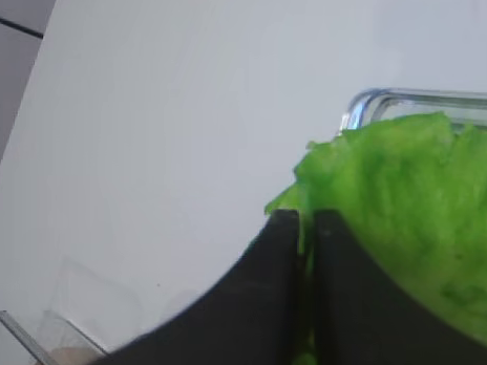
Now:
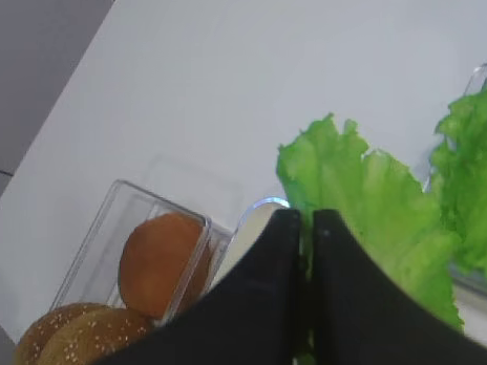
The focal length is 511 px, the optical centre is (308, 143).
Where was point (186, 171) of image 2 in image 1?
[89, 281]
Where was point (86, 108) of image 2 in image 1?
[13, 203]
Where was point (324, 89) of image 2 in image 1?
[222, 148]
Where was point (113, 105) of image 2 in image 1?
[32, 197]
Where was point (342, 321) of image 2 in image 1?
on the gripper
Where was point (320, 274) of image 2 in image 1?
on the gripper
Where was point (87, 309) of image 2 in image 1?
out of view
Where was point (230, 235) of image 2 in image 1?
out of view
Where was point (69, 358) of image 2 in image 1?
out of view
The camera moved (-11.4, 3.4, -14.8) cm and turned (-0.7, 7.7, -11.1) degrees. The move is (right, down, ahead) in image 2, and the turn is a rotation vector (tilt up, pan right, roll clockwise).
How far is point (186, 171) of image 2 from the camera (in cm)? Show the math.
In image 1: (89, 281)
Lens distortion: small
Corrected for the turn = (89, 281) rotated by (0.7, -7.7, 11.1) degrees = (-21, 230)
Disparity in x = -21 - 186 = -207 px
Pixels from centre = -21 - 308 = -329 px
Depth = (focal length * move right - pixels from centre * move ahead) / disparity = (511 * (-11.4) - (-329) * (-14.8)) / (-207) = (-5825.4 - 4869.2) / (-207) = -10694.6 / (-207) = 51.7 cm
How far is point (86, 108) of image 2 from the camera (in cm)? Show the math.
In image 1: (13, 203)
Lens distortion: small
Corrected for the turn = (13, 203) rotated by (0.7, -7.7, 11.1) degrees = (-93, 132)
Disparity in x = -93 - 86 = -179 px
Pixels from centre = -93 - 308 = -401 px
Depth = (focal length * move right - pixels from centre * move ahead) / disparity = (511 * (-11.4) - (-401) * (-14.8)) / (-179) = (-5825.4 - 5934.8) / (-179) = -11760.2 / (-179) = 65.7 cm
